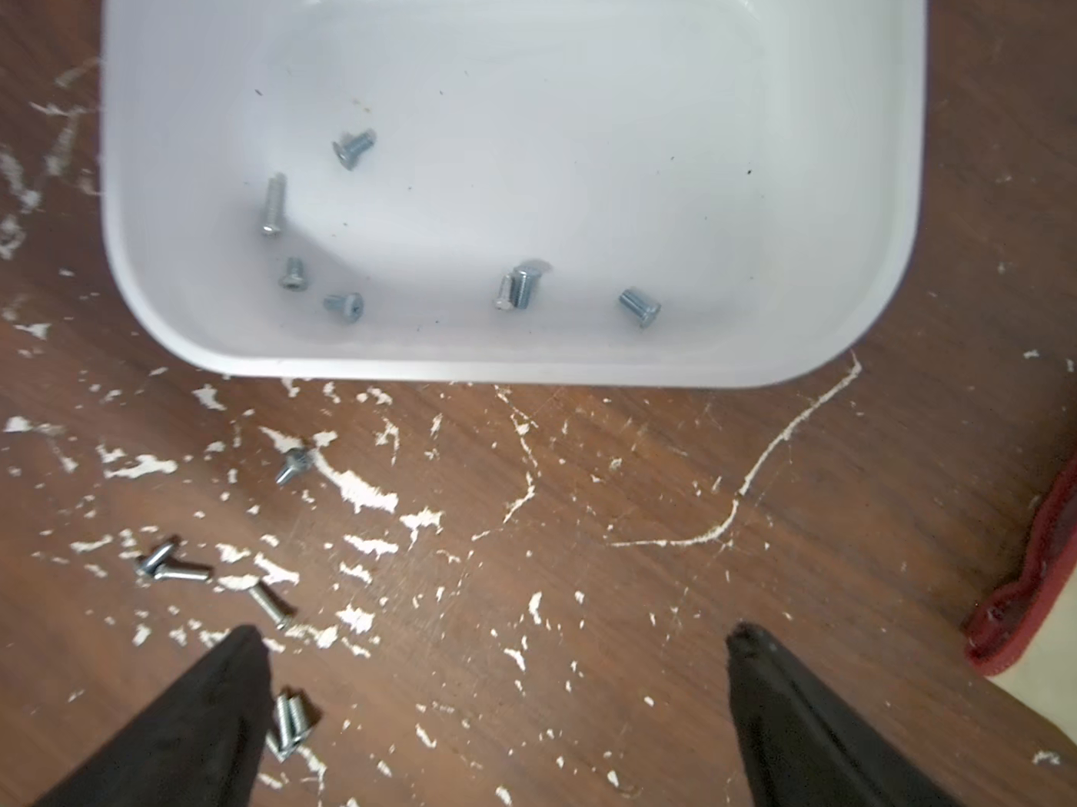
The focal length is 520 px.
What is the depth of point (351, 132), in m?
0.22
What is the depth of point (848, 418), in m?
0.21
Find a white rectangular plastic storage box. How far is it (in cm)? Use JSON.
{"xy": [639, 97], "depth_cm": 20.8}
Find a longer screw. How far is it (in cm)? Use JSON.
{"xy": [353, 145], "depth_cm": 21.7}
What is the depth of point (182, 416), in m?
0.23
